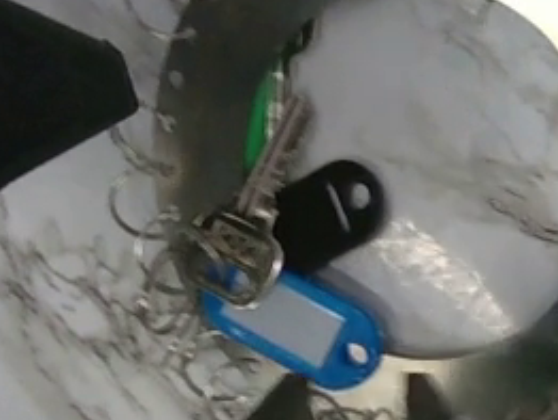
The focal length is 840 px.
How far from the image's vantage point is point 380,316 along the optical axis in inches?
8.10

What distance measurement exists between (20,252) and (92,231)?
31 mm

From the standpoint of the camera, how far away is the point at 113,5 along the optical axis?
0.780 ft

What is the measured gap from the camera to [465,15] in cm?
18.8

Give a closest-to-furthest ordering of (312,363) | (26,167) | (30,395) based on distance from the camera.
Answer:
1. (26,167)
2. (312,363)
3. (30,395)

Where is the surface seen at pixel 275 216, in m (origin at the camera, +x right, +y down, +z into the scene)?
(0.000, 0.002, 0.209)

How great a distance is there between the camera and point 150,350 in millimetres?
246

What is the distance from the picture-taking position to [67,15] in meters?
0.247

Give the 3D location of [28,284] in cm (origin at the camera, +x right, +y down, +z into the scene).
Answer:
(-7.6, 2.3, 26.8)

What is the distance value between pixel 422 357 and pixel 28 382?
0.137m

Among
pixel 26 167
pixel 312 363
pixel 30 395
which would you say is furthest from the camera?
pixel 30 395

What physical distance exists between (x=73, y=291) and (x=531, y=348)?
0.457ft

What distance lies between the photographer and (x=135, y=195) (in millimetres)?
242

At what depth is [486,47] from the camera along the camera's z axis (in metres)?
0.185

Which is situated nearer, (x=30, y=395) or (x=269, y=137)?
(x=269, y=137)

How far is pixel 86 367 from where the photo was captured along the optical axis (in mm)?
260

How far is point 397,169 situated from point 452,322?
1.53 inches

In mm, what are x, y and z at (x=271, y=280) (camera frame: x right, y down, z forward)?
(-1, 17, 207)

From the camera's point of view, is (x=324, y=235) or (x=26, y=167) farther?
(x=324, y=235)

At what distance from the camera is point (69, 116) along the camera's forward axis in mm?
150

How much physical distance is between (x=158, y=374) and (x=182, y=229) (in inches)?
1.91

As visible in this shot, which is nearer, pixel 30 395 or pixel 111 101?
pixel 111 101
